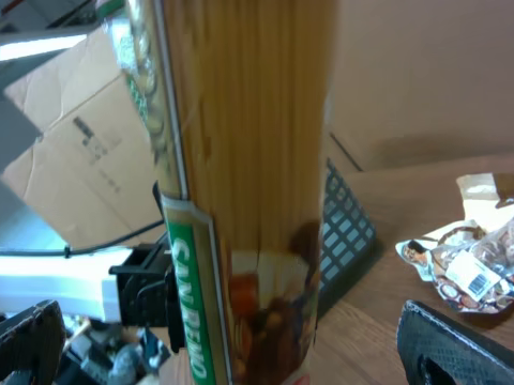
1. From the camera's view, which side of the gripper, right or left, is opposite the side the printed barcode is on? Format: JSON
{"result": "left"}
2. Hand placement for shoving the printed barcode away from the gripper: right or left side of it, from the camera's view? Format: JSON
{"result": "left"}
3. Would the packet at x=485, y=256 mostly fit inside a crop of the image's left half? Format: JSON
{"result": "no"}
